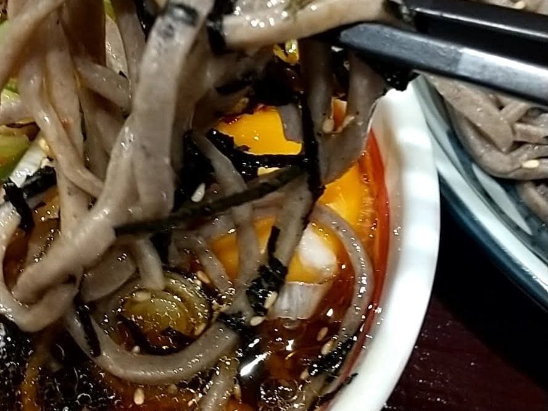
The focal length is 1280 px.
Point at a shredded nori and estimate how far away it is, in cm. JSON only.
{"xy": [215, 205], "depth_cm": 25.9}
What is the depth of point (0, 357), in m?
0.291
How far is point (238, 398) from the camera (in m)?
0.292
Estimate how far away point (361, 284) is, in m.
0.289
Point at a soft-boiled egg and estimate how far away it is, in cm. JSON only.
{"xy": [315, 239], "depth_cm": 30.1}
